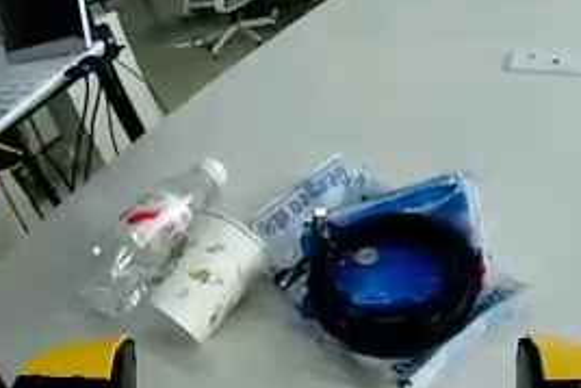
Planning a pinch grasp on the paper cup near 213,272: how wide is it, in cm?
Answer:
5.3
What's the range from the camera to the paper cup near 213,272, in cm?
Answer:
28.7
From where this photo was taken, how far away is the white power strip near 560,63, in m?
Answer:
0.483
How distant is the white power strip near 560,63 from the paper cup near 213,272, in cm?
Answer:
44.5
